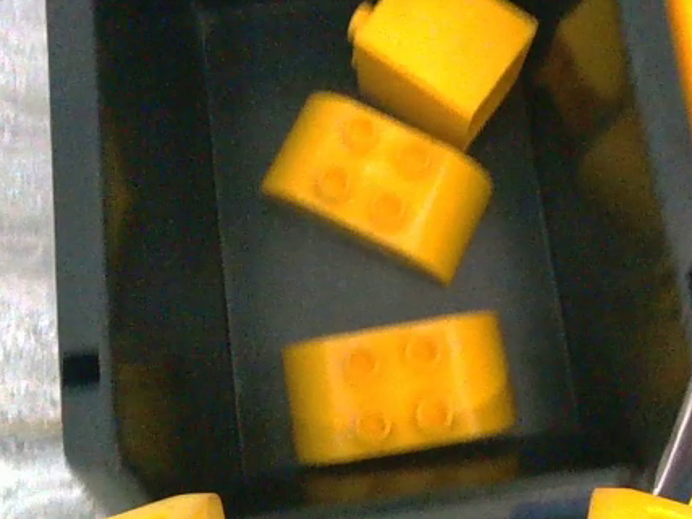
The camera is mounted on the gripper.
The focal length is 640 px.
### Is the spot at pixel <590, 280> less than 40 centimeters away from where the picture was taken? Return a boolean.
true

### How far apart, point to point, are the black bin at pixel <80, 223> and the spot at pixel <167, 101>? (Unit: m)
Around 0.057 meters, point to point.

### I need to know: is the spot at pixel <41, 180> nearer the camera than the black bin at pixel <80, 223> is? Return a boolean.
false

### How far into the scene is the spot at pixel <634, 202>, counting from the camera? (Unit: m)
Estimated at 0.123 meters.

